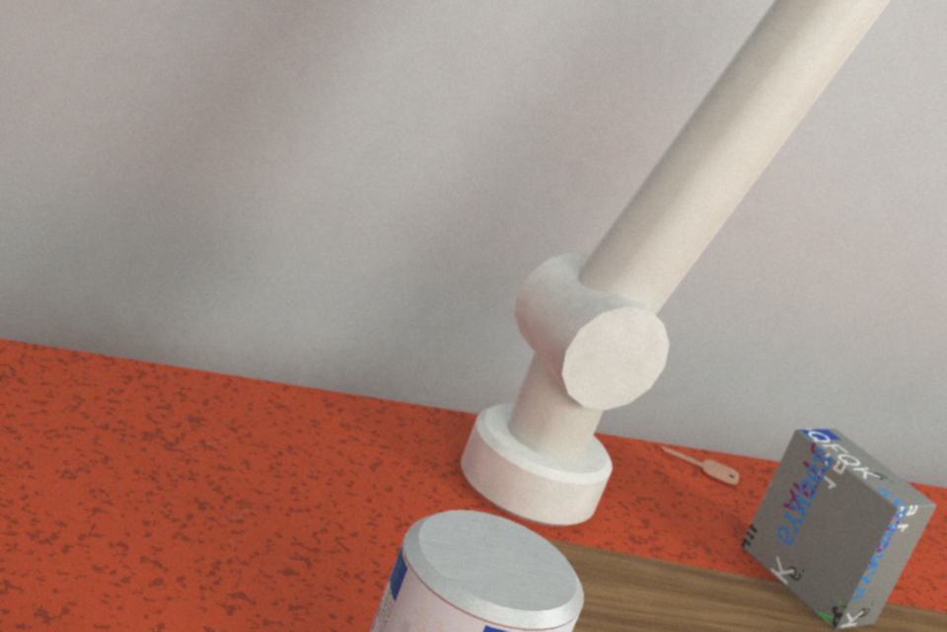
<question>How distant is the box at (837,527) from the key at (708,468) in mm? Answer in a sentence.</question>
<answer>Measured point to point, the key at (708,468) and the box at (837,527) are 146 mm apart.</answer>
<question>depth from camera for the spot at (823,457)
Measure in mm. Answer in a sentence.</question>
<answer>The camera depth at the spot at (823,457) is 784 mm.</answer>
<question>Checking: how far is the key at (708,468) from my camera right now in mm? Answer in a sentence.</question>
<answer>The range from the camera to the key at (708,468) is 912 mm.</answer>
